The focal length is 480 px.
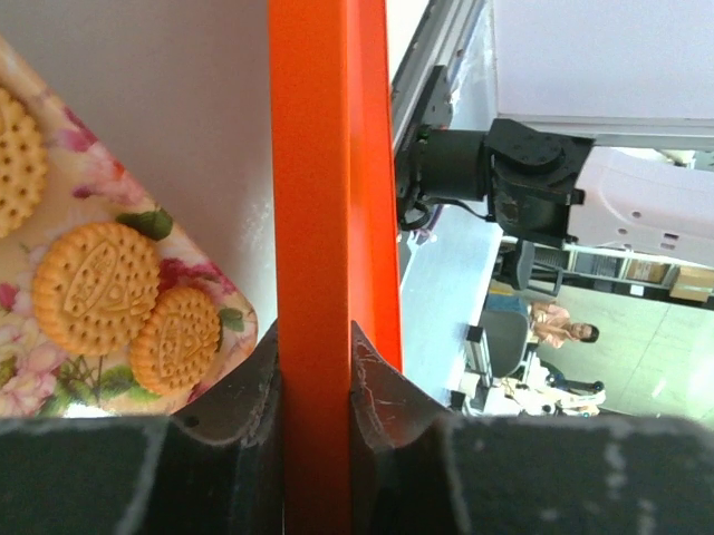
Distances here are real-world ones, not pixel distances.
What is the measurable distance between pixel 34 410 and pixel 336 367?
130 millimetres

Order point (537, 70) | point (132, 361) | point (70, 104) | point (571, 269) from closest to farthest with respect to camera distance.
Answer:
point (70, 104) < point (132, 361) < point (537, 70) < point (571, 269)

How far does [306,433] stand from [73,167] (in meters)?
0.124

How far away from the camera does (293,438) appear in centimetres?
9.1

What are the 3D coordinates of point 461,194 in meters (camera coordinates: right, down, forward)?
(0.092, -0.065, 0.434)

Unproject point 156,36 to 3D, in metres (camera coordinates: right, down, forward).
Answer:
(-0.079, -0.091, 0.183)

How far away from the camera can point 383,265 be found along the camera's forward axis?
29.0 centimetres

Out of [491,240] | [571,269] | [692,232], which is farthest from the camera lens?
[571,269]

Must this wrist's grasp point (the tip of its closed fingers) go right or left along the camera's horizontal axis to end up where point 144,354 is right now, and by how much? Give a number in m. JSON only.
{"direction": "left", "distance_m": 0.074}

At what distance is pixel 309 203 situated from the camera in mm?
86

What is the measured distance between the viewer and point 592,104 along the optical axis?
71.2cm

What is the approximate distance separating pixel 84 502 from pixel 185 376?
193mm

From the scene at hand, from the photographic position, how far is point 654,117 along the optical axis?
69.9cm

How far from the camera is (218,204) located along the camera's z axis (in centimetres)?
23.2

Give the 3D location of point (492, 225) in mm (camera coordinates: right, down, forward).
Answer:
(248, -77, 907)

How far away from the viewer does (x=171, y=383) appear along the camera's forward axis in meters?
0.203

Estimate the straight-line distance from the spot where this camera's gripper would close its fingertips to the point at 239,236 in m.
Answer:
0.120

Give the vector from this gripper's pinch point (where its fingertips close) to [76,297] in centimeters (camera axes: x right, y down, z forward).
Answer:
(-8.2, -0.8, 0.6)

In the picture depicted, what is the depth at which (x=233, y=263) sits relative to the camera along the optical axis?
25.0 cm

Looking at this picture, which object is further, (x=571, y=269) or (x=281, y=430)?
(x=571, y=269)

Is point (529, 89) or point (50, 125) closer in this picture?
point (50, 125)

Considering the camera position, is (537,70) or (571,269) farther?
(571,269)

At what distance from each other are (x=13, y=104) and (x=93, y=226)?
4.5 centimetres

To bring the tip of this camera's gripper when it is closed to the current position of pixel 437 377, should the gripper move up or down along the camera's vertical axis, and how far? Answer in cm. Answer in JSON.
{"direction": "down", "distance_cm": 14.5}

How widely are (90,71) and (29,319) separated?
0.288 ft

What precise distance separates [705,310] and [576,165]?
4128 millimetres

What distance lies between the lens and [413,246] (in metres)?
0.495
